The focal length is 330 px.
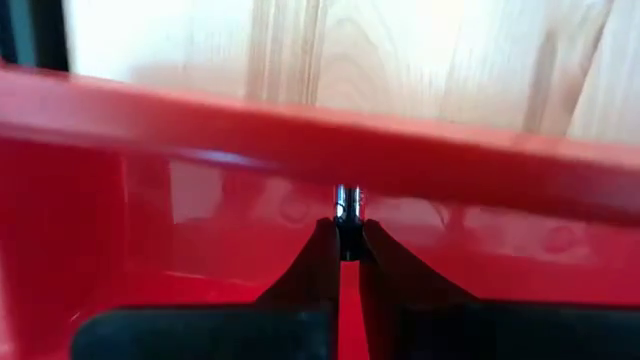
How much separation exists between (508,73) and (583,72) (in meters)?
0.030

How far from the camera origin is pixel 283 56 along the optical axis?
134mm

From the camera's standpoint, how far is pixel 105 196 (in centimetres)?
14.2

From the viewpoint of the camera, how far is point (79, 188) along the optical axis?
130 millimetres

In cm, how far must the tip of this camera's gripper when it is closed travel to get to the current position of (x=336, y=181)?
3.5

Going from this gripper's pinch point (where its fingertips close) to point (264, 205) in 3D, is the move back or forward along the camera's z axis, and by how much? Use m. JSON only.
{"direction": "forward", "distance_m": 0.037}

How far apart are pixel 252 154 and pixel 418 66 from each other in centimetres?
8.8

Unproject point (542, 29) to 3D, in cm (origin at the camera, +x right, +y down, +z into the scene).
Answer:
(8.8, -5.9, 12.6)

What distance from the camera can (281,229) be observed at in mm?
149

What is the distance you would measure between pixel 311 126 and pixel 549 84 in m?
0.114

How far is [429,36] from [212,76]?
9.1cm

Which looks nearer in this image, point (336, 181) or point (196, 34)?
point (336, 181)

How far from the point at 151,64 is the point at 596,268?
218 mm

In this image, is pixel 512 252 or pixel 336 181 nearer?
pixel 336 181

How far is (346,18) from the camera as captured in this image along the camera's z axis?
0.128 metres

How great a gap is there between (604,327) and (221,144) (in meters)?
0.075

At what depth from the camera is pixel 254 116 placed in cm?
7.8

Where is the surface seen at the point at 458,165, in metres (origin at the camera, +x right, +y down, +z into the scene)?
(0.033, -0.003, 0.077)

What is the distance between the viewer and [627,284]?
0.147 metres

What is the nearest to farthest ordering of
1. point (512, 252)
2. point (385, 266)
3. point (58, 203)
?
point (385, 266), point (58, 203), point (512, 252)

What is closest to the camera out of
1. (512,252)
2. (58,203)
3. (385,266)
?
(385,266)

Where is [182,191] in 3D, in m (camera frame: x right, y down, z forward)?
(-0.062, 0.006, 0.147)

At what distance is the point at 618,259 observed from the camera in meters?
0.144

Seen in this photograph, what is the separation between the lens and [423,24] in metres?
0.127

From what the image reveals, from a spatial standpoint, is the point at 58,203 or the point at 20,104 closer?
the point at 20,104

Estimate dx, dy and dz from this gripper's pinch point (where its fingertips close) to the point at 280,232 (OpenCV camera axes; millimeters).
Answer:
(-28, 6, 41)

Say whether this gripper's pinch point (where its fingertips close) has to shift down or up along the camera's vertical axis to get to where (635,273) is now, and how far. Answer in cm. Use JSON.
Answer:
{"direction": "down", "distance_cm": 2.4}
